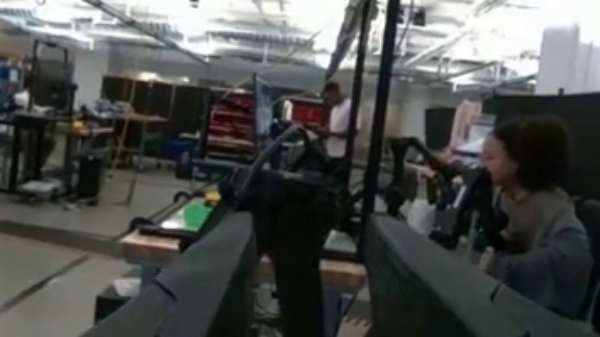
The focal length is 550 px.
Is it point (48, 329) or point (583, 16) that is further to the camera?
point (583, 16)

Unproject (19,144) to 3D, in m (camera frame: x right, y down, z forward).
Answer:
(-2.947, -0.248, 5.566)

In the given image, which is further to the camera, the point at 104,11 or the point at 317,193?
the point at 104,11

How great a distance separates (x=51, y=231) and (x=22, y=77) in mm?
1926

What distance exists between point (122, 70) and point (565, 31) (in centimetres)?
436.9

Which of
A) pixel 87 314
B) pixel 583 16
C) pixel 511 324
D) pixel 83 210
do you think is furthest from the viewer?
pixel 83 210

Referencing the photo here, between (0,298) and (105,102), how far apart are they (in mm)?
2831

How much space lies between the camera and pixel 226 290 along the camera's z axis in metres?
0.07

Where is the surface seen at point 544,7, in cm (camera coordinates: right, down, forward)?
(222.9, -147.4, 507.6)

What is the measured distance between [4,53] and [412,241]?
642.0 centimetres

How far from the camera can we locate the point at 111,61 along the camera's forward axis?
19.171 feet

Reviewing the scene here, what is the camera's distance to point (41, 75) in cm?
546.5

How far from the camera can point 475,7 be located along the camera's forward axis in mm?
5066

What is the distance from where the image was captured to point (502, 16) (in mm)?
5193

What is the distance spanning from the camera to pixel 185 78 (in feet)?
19.31

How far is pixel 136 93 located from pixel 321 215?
5.58m

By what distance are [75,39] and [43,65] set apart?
486 mm

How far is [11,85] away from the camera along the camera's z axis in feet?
18.54

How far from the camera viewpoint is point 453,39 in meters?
5.25

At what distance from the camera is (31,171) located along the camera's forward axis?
5.71m

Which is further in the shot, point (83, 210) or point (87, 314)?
point (83, 210)

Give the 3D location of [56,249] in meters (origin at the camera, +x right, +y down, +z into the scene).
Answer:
(-1.931, 0.645, 4.257)

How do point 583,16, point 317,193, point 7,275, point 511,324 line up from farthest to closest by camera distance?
1. point 583,16
2. point 7,275
3. point 317,193
4. point 511,324
